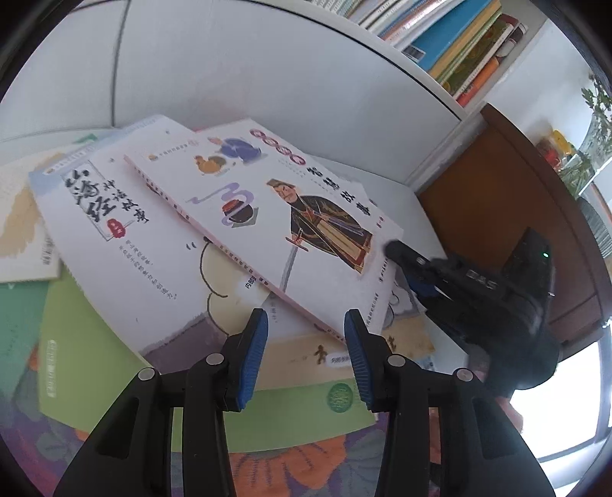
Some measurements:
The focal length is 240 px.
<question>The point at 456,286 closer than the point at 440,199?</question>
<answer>Yep.</answer>
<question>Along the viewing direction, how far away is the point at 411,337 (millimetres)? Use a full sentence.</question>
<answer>The distance between the lens and the point at 411,337 is 168mm.</answer>
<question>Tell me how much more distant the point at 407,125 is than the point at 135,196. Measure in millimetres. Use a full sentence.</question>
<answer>The difference in camera distance, the point at 407,125 minus the point at 135,196, is 162mm.</answer>
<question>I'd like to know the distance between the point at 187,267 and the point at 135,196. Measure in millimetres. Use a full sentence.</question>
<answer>The segment joining the point at 187,267 and the point at 135,196 has a length of 68mm.</answer>
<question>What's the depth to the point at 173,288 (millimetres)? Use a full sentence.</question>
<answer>Seen from the camera, the point at 173,288 lies at a depth of 108mm.</answer>
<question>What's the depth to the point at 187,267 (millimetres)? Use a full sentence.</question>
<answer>Relative to the camera, the point at 187,267 sits at a depth of 118mm.</answer>
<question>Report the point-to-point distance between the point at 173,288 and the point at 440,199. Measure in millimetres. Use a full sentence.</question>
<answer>The vector from the point at 173,288 to the point at 440,199 has a length of 424mm.</answer>
